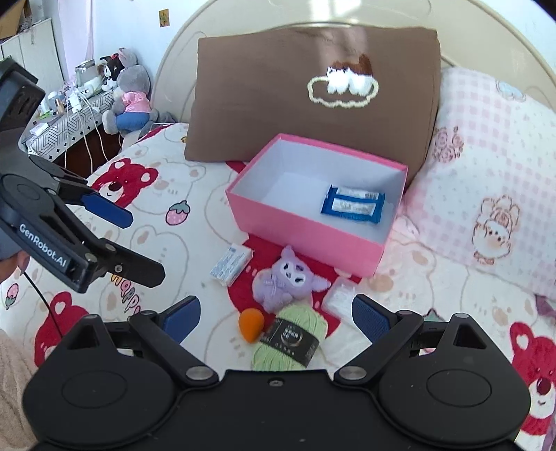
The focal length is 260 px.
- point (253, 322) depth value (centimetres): 37.4
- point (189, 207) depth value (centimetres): 58.5
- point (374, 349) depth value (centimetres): 6.5
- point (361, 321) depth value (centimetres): 11.4
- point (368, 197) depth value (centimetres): 50.5
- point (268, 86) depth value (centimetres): 51.5
